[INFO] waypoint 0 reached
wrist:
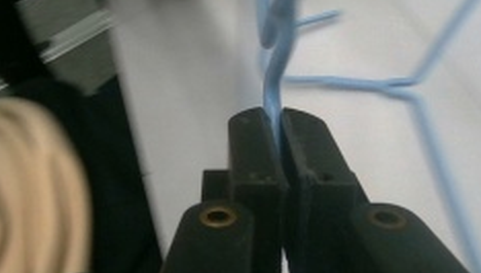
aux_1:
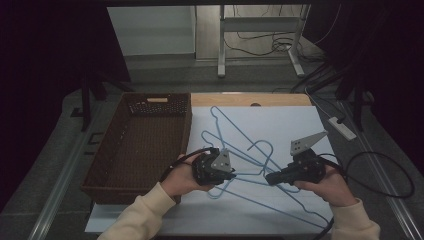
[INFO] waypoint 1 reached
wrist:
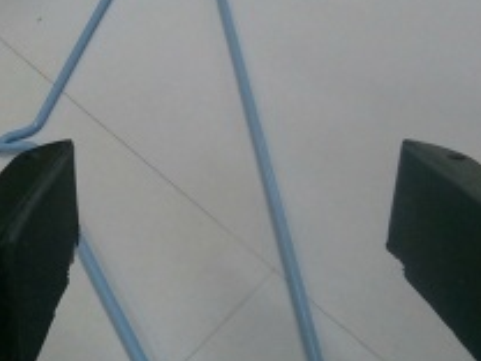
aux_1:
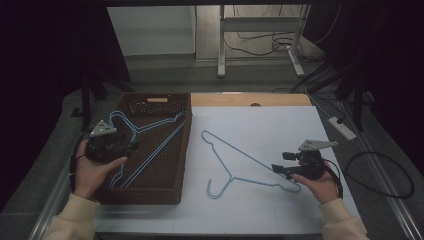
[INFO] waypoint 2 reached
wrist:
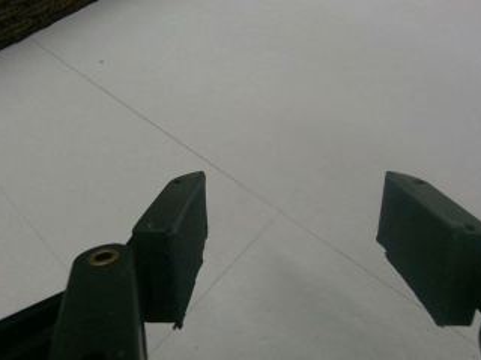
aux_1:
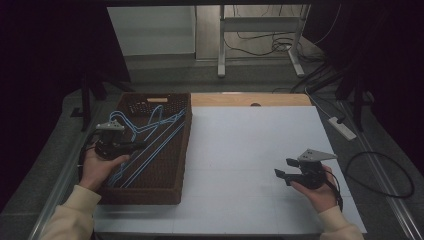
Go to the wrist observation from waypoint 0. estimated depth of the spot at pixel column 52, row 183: 0.344 m.
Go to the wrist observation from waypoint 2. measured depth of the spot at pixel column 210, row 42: 0.267 m.
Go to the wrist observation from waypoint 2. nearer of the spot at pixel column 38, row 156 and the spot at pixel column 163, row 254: The spot at pixel column 163, row 254.
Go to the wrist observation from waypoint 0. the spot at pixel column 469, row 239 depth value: 0.220 m.
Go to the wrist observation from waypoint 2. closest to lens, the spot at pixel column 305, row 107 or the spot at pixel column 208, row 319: The spot at pixel column 208, row 319.
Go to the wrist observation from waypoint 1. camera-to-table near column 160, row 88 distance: 0.234 m.
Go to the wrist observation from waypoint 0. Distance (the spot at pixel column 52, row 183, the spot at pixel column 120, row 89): 0.136 m.
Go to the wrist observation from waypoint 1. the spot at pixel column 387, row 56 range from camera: 0.227 m.
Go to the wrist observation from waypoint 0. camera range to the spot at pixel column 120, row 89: 0.448 m.
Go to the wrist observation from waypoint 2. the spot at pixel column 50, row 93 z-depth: 0.254 m.
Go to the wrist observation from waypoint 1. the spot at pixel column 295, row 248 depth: 0.184 m.
